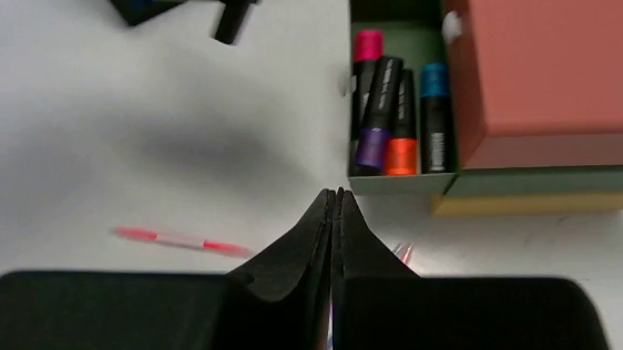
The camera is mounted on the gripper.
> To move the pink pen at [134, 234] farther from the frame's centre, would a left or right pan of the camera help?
Right.
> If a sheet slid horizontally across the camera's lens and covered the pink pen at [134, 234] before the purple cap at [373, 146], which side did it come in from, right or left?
Left.
